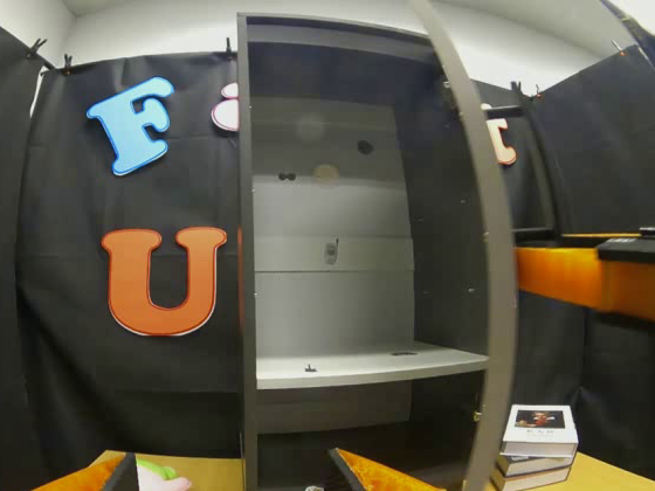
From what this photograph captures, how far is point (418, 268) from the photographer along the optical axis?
2.413ft

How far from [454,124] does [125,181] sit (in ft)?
2.522

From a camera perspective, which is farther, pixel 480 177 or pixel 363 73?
pixel 363 73

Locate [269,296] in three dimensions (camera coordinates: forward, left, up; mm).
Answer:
(676, 106, -106)

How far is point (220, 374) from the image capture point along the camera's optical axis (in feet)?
2.570

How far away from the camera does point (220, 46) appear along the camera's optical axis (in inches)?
43.55

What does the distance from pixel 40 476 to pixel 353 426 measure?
83.6 centimetres

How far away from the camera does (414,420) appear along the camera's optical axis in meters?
0.669

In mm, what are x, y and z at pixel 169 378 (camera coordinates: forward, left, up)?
(759, 361, -349)

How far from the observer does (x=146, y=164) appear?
0.868 m

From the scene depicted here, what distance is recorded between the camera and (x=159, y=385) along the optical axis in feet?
2.465

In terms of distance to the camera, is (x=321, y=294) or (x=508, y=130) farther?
(x=508, y=130)

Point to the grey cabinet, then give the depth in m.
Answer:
(333,255), 0.718 m

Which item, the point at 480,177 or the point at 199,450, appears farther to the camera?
the point at 199,450

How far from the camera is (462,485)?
0.425 metres

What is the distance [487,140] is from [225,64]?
2.663 ft

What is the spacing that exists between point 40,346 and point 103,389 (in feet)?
0.701

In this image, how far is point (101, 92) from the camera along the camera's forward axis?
2.830 feet
